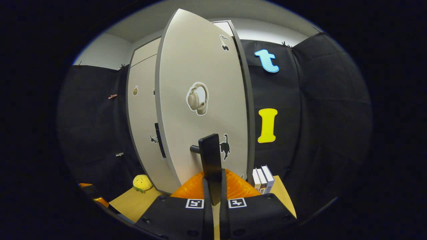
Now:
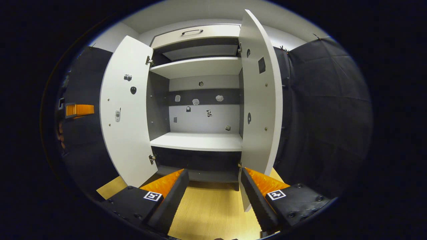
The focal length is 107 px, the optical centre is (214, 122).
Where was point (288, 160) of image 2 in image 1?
[297, 169]
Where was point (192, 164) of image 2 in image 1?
hidden
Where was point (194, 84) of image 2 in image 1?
hidden
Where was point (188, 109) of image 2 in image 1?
hidden
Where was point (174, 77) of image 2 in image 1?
hidden
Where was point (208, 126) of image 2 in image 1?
hidden
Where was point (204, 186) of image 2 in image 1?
hidden
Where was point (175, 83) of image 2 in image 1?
hidden
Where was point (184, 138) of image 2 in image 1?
hidden
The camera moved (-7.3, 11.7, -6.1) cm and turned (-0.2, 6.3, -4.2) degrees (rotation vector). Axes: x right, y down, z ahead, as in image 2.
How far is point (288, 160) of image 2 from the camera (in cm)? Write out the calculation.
Same point in image 1: (297, 169)
Lens distortion: too large to triangulate
Depth ≈ 80.6 cm
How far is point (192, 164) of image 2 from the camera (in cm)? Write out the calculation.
Same point in image 1: hidden, so can't triangulate
Depth ≈ 62.2 cm
